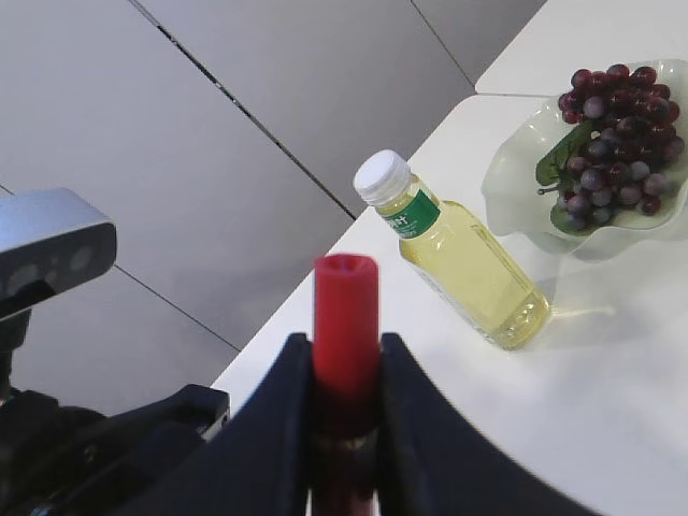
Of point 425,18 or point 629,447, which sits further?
point 425,18

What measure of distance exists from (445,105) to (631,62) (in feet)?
2.152

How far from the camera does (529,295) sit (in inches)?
17.49

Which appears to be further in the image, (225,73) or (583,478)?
(225,73)

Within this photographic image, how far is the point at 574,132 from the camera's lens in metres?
0.486

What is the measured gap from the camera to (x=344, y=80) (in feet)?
3.665

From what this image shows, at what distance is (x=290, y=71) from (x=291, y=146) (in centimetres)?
15.0

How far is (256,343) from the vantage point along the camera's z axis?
30.29 inches

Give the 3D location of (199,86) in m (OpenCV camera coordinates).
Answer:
(-0.279, -0.286, 1.006)

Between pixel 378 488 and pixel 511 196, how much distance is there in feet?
1.514

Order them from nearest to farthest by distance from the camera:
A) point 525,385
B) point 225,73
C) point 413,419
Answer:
1. point 413,419
2. point 525,385
3. point 225,73

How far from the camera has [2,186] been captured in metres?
0.944

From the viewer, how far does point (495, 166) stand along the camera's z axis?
55.6 cm

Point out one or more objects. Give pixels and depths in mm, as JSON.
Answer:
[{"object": "bottle", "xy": [462, 253], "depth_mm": 408}, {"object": "grapes", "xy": [607, 129], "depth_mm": 467}, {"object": "plate", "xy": [516, 183], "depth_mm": 541}]

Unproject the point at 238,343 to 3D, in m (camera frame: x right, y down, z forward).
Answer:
(-0.247, 0.244, 1.208)

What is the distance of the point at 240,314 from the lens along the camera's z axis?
1.199 m

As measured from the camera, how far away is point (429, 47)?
1.182 meters

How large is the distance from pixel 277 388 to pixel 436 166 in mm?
680
